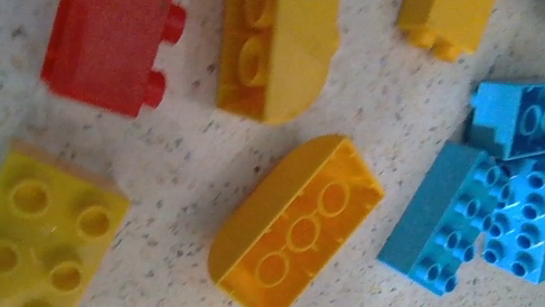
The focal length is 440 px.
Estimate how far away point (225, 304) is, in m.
0.17
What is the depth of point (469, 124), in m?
0.20
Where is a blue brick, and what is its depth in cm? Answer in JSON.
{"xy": [531, 223], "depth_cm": 21.5}
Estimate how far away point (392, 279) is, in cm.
21.2
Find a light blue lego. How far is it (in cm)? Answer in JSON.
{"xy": [449, 212], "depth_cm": 18.6}
